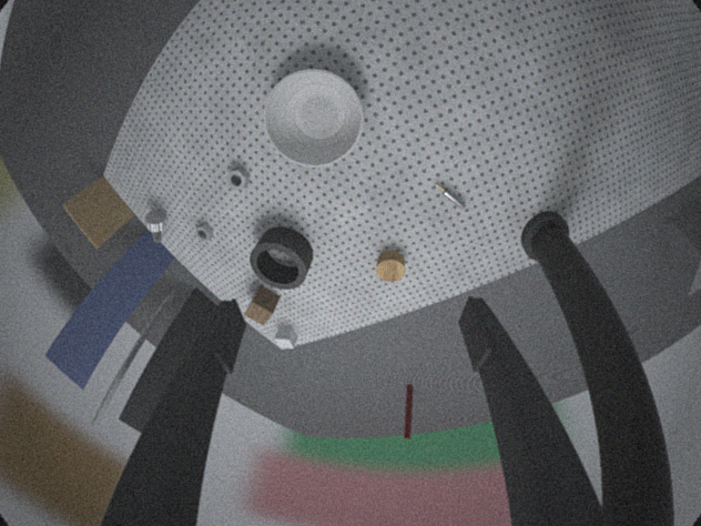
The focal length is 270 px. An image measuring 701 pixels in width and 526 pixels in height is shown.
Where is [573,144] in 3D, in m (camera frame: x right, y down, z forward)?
(0.322, -0.170, 0.265)

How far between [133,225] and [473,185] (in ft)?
8.35

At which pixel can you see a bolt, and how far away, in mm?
[155,223], 427 mm

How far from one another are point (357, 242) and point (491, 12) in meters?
0.40

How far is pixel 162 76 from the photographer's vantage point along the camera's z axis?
0.28m

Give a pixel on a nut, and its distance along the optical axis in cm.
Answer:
[235,181], 38.8 cm

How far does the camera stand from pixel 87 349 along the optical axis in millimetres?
1081

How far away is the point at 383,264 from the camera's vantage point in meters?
0.43

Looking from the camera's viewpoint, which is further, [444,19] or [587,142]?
[587,142]

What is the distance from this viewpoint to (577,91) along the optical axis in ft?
0.71

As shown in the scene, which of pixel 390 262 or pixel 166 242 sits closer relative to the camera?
pixel 390 262

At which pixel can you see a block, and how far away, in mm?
[262, 305], 516 mm

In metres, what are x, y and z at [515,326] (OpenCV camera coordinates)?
(1.360, 0.526, 1.884)

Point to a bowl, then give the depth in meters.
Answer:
[313,118], 0.315 meters

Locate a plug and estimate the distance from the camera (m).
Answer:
[451, 196], 0.350 m

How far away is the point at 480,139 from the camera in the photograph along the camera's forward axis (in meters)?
0.30

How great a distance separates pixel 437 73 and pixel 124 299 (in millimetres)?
2178

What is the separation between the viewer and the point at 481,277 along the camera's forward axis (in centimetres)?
44.7

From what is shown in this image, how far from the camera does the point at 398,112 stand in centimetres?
29.9

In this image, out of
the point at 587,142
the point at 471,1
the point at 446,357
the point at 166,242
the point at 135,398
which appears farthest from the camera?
the point at 446,357

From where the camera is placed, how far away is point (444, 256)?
0.43 meters

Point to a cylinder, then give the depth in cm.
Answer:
(390, 265), 42.8 cm

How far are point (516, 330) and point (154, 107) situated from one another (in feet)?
8.17
